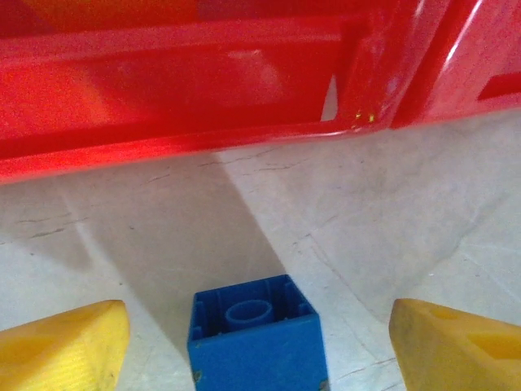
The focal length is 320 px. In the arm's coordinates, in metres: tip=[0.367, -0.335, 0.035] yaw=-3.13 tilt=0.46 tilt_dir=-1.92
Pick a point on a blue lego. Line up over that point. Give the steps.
Blue lego: pixel (254, 346)
Going straight down, the gripper lands at: (258, 317)
Error right in the picture ≈ -0.005 m
Error up in the picture ≈ 0.001 m
Picture right, in the arm's axes = (cos(yaw), sin(yaw)) = (cos(-3.13), sin(-3.13)) = (-1.000, -0.012)
Picture up, in the arm's axes = (-sin(yaw), cos(yaw)) = (0.012, -1.000)
Move = error right × picture right + error up × picture up = -0.005 × (-1.000, -0.012) + 0.001 × (0.012, -1.000) = (0.005, -0.001) m
Target = tip + move = (0.367, -0.335) + (0.005, -0.001) = (0.372, -0.336) m
Length of the move = √(0.005² + (-0.001)²) = 0.005 m
Already lined up (within 0.02 m)? 0.005 < 0.02, so yes
